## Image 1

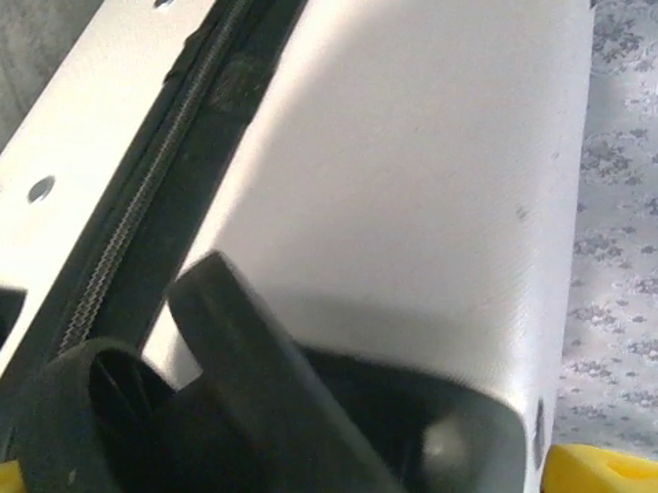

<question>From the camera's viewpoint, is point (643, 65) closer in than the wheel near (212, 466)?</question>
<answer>No</answer>
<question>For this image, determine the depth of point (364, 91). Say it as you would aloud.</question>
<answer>Sixteen centimetres</answer>
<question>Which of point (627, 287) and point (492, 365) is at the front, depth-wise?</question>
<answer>Point (492, 365)</answer>
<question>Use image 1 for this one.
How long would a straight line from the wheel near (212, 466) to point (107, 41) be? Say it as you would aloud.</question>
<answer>Twenty-two centimetres</answer>
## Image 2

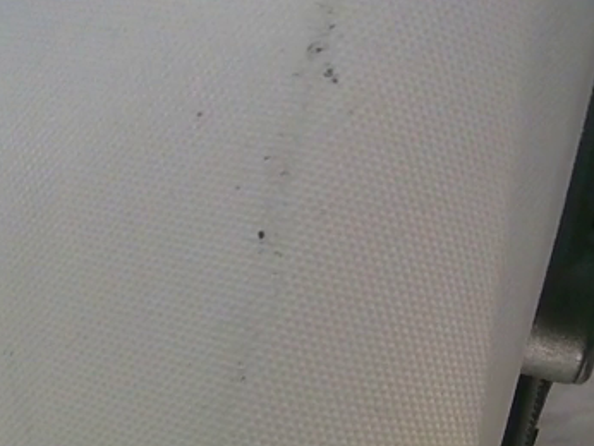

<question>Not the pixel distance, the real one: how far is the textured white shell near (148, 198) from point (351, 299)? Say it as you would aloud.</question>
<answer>Three centimetres</answer>
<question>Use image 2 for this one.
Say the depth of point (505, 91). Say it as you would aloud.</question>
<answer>Ten centimetres</answer>
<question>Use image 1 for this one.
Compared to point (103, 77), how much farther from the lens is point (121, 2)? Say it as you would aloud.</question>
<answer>Four centimetres</answer>
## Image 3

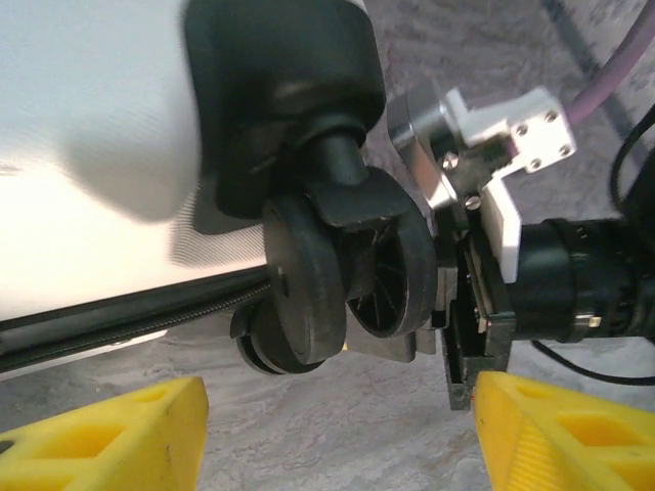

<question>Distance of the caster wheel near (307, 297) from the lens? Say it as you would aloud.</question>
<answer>Twelve centimetres</answer>
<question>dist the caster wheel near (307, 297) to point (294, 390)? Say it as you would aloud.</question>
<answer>Nineteen centimetres</answer>
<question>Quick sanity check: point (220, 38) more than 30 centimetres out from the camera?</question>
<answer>No</answer>
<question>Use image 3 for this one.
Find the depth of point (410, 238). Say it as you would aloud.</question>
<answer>Twelve centimetres</answer>
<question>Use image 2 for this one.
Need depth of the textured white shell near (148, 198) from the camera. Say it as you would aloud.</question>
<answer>Ten centimetres</answer>
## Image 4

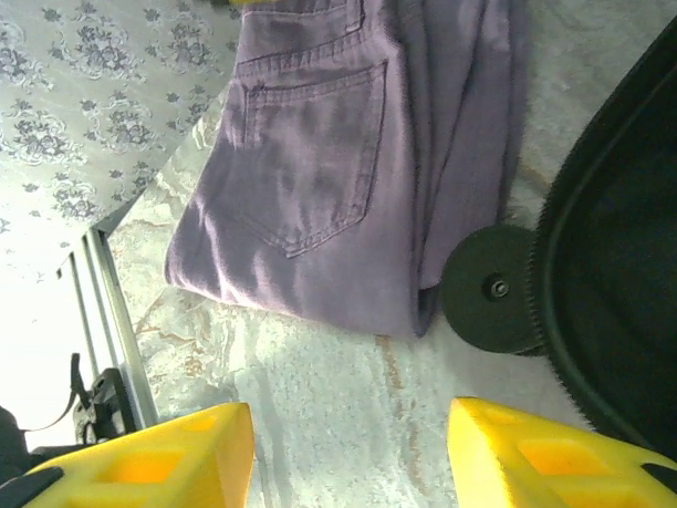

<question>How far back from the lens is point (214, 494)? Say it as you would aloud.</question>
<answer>Seven centimetres</answer>
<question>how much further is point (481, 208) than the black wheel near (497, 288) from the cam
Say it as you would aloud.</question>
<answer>Four centimetres</answer>
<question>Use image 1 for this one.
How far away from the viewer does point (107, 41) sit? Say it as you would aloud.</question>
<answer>Twenty-four centimetres</answer>
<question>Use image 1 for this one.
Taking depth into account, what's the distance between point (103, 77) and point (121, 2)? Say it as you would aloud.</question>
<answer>Six centimetres</answer>
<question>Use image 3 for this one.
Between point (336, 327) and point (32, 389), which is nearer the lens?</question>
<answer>Point (336, 327)</answer>
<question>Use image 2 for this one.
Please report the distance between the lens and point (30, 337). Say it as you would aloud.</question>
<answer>Ten centimetres</answer>
